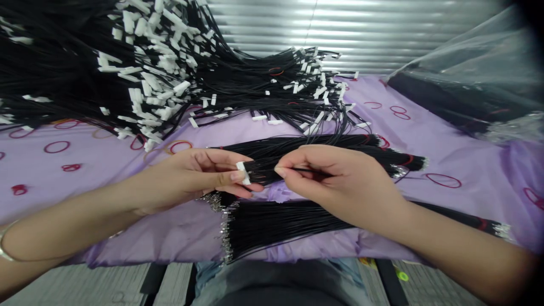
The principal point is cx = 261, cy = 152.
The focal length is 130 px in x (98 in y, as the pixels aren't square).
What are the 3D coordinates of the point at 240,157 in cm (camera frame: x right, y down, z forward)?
(-2.3, 0.7, 14.5)

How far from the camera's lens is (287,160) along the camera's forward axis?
123mm

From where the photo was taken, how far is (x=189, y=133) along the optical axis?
0.862 feet

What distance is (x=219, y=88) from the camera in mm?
310

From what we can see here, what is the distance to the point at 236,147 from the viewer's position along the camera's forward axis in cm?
21.1

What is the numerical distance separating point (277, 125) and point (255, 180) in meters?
0.187

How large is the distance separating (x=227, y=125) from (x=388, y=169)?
296 mm

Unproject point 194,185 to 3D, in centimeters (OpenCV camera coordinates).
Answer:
(-5.6, 3.7, 11.3)

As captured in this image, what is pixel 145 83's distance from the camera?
8.97 inches

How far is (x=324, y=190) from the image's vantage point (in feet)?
0.343

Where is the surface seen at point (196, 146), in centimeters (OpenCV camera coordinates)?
(-11.8, -1.5, 24.3)

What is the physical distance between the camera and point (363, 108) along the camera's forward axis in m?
0.326

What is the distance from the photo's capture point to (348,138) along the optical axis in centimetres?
21.1

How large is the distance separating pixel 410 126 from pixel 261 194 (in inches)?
14.03

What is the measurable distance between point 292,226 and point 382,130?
0.307 meters

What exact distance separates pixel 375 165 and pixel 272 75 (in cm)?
36.8

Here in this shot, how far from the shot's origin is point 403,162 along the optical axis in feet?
0.650
